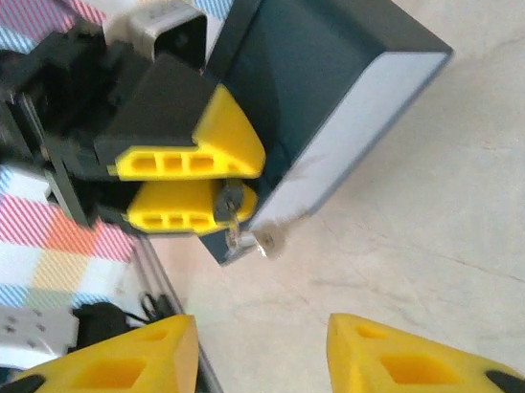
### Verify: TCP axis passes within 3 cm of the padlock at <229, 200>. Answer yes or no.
Yes

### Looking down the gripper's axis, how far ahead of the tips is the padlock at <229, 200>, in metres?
0.084 m

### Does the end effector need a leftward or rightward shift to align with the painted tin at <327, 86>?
Right

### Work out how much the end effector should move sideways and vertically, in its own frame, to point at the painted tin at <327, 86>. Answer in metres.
0.028 m right, 0.043 m up

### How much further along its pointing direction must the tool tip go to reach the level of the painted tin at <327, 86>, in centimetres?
9.3 cm

